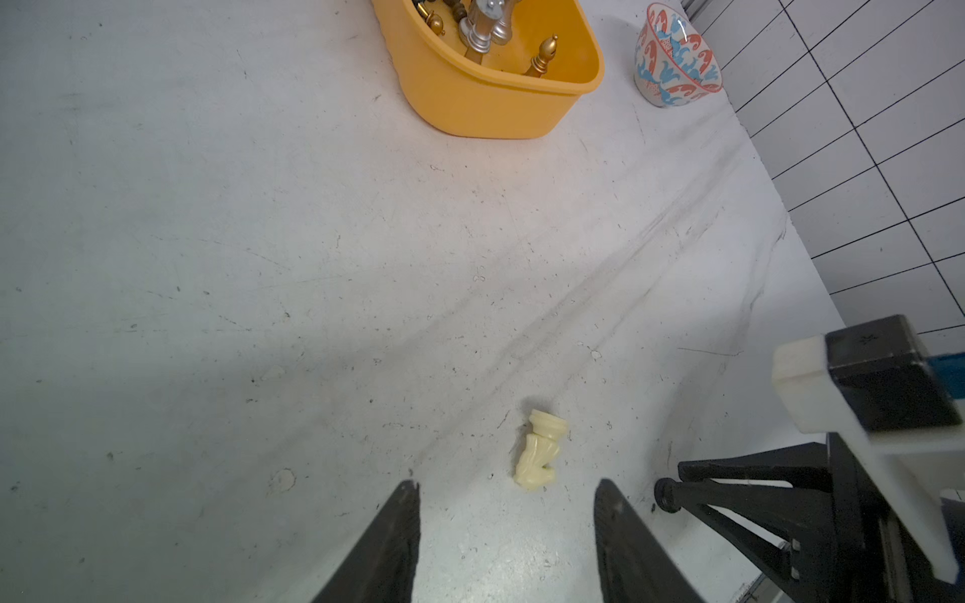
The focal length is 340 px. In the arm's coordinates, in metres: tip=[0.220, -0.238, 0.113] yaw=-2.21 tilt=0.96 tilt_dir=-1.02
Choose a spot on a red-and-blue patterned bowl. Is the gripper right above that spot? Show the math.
Red-and-blue patterned bowl: at (678, 72)
Spot straight below the gripper: (411, 476)
Error right in the picture ≈ 0.237 m
Error up in the picture ≈ 0.364 m
Picture right, in the arm's axes = (cos(yaw), sin(yaw)) = (cos(-2.21), sin(-2.21)) = (-0.597, -0.803)
Picture up, in the arm's axes = (-sin(yaw), cos(yaw)) = (0.803, -0.597)
Move = error right · picture right + error up · picture up = 0.237 · (-0.597, -0.803) + 0.364 · (0.803, -0.597) = (0.151, -0.408) m
Goal = tip + move = (0.220, -0.238) + (0.151, -0.408) = (0.371, -0.646) m
Length of the move = √(0.151² + (-0.408)²) = 0.435 m
Lined up (within 0.02 m)? 0.435 ≥ 0.02, so no
